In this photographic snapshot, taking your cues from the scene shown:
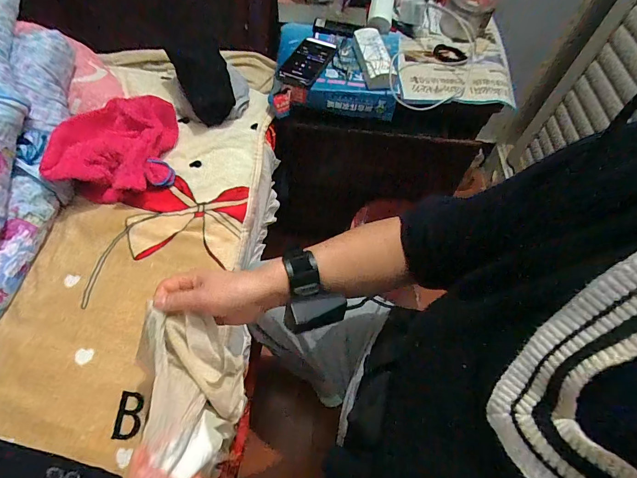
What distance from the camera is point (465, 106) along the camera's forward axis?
72.3 centimetres

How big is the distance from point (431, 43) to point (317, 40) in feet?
0.858

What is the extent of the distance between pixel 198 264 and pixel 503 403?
49.2 cm

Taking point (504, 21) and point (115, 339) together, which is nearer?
point (115, 339)

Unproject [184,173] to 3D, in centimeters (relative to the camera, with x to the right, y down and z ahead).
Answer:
(-25.5, -12.4, 67.2)

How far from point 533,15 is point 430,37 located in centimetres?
32.5

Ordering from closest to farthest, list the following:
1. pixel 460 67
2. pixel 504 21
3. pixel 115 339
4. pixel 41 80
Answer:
pixel 115 339
pixel 41 80
pixel 460 67
pixel 504 21

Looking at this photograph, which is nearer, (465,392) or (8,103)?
(465,392)

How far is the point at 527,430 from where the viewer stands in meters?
0.215

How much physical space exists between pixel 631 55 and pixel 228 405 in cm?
122.4

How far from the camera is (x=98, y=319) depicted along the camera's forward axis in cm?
52.4

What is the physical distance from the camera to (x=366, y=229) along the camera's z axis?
0.430 meters

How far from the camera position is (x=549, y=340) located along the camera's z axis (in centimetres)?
22.6

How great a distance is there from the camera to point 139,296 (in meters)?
0.546

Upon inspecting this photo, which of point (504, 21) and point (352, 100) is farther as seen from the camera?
point (504, 21)

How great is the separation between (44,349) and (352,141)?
68.8 cm

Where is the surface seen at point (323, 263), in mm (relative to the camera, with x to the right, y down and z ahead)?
(5, 28, 412)

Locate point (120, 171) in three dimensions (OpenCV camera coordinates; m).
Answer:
(-0.347, -0.119, 0.616)

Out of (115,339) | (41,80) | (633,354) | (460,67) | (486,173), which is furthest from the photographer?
(486,173)

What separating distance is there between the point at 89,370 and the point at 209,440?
241mm

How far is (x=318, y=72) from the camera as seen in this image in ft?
2.392

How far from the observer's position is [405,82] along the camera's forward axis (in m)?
0.723

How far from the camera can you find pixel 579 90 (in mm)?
985
